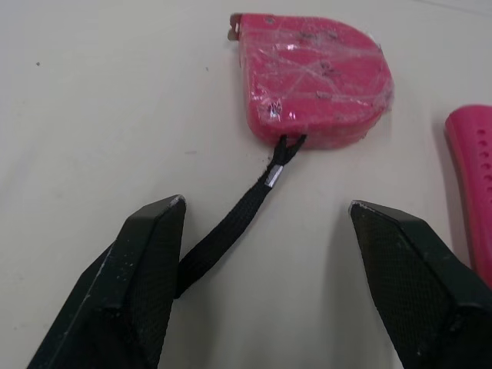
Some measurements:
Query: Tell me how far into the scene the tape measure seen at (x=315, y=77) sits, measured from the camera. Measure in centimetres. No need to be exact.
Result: 11 centimetres.
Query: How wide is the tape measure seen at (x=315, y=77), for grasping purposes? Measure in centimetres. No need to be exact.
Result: 6 centimetres.
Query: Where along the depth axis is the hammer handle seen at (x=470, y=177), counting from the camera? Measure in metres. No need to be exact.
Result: 0.10 metres.
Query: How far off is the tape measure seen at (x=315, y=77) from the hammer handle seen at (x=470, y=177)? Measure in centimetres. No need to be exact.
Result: 6 centimetres.
